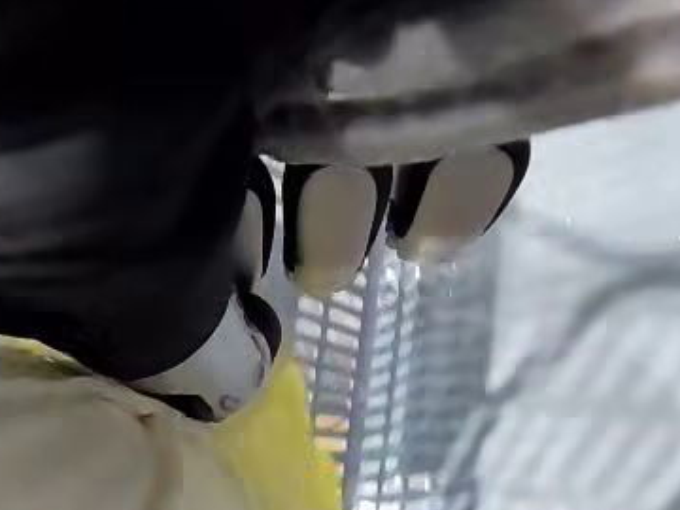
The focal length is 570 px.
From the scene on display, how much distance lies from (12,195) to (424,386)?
1.114 ft

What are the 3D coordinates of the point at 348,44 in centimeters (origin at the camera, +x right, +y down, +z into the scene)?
(0.0, -2.2, 6.6)

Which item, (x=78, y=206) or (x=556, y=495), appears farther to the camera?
(x=556, y=495)

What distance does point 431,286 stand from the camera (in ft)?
1.249

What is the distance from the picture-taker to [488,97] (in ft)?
0.226

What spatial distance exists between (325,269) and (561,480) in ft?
0.866

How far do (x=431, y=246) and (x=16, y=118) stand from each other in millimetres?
74

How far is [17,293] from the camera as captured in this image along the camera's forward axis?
0.216 feet

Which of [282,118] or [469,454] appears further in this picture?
[469,454]

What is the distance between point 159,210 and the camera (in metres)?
0.061

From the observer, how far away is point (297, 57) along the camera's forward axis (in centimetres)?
6.6

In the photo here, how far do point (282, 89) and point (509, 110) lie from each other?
0.082ft

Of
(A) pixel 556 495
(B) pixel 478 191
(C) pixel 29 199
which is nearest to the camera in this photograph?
(C) pixel 29 199

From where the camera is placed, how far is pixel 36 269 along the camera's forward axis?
62 millimetres

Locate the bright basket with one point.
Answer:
[622, 442]

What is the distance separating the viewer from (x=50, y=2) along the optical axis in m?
0.043

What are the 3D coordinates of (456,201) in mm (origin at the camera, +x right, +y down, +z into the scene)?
(18, -8, 100)

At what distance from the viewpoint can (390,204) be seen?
10.1 cm
